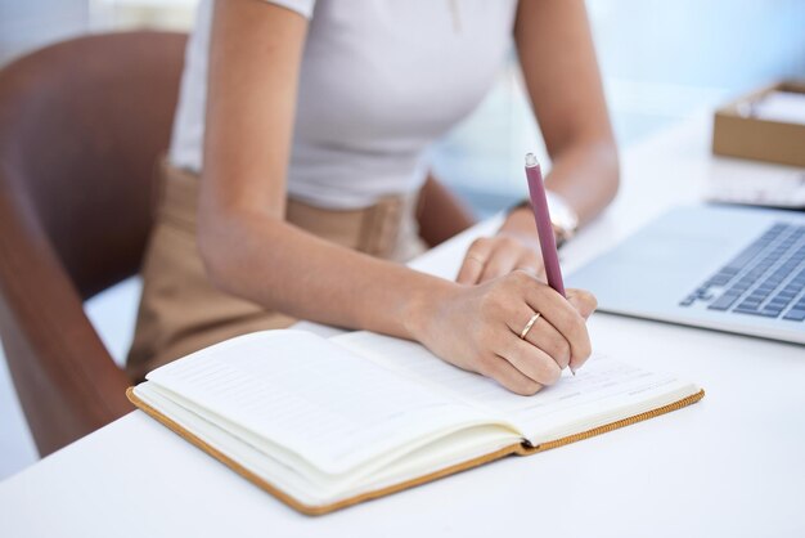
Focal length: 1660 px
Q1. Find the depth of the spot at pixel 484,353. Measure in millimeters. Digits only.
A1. 1047

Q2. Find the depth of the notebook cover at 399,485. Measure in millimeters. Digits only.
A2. 932

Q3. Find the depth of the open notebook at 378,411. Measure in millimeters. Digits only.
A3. 970

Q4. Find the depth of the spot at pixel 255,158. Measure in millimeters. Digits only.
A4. 1270

